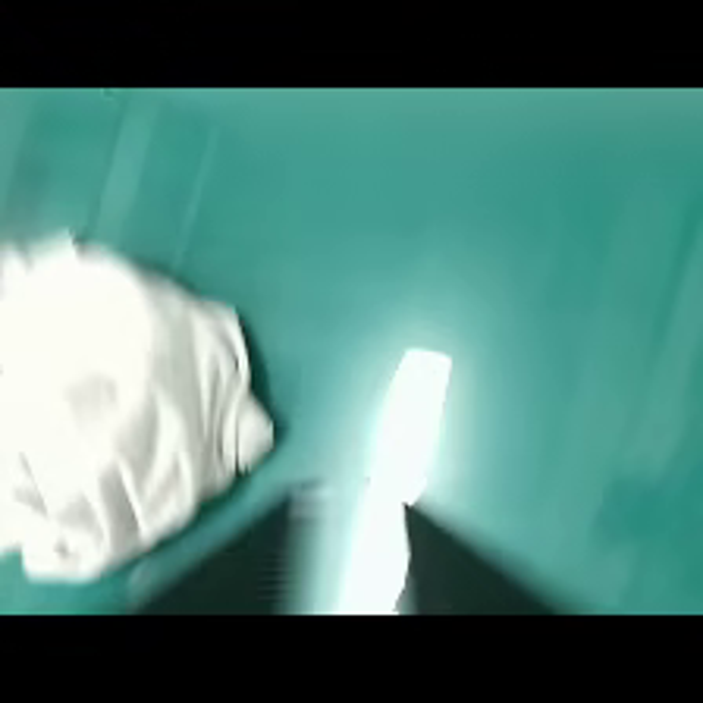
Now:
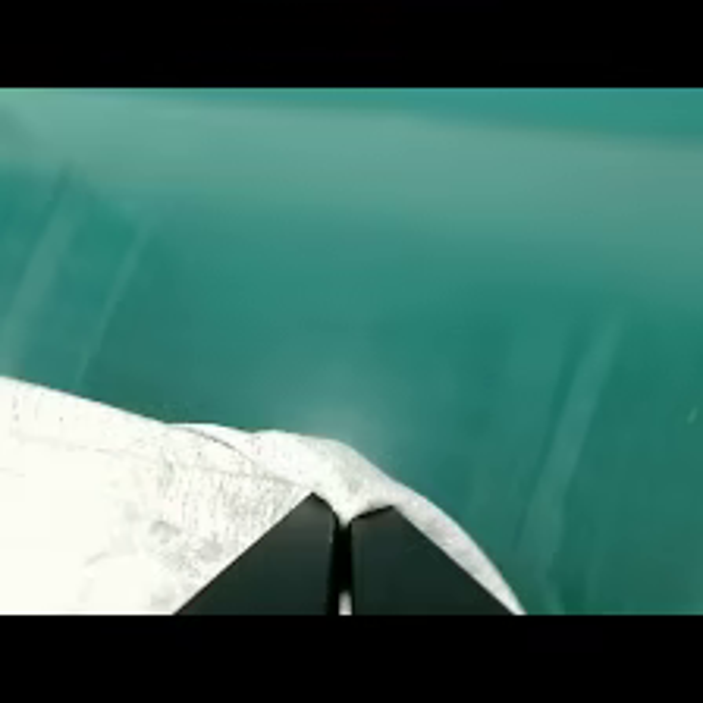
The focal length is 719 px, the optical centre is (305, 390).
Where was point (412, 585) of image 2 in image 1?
on the gripper
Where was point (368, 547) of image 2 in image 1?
on the gripper
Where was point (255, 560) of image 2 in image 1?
on the gripper
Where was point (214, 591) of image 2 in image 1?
on the gripper
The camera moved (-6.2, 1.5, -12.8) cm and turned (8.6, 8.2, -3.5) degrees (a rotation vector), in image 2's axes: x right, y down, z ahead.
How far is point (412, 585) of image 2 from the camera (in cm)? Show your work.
In image 1: it moves with the camera, so can't triangulate
Estimated depth ≈ 11.1 cm
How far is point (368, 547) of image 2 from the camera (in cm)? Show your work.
In image 1: it moves with the camera, so can't triangulate
Estimated depth ≈ 12.7 cm
